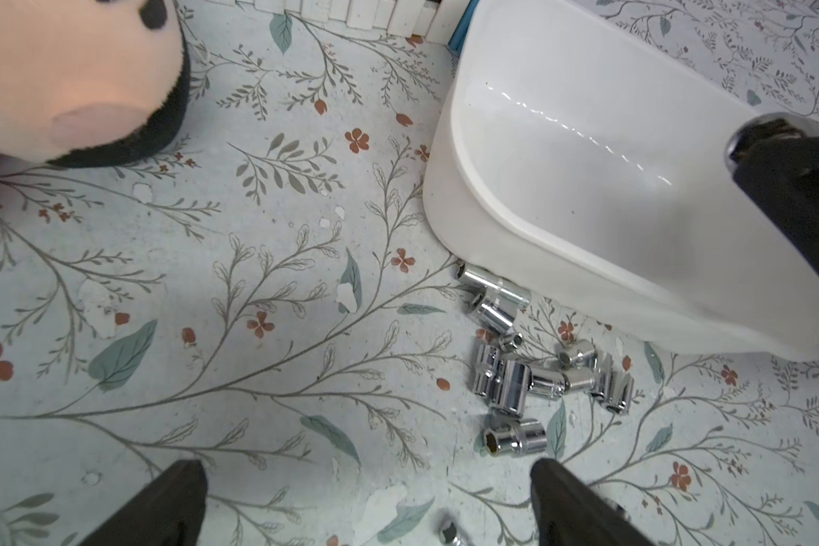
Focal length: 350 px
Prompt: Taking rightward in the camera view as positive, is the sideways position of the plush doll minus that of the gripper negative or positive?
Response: negative

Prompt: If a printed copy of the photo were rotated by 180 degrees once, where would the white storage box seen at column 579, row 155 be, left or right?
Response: left

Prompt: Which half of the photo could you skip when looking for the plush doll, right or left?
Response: right

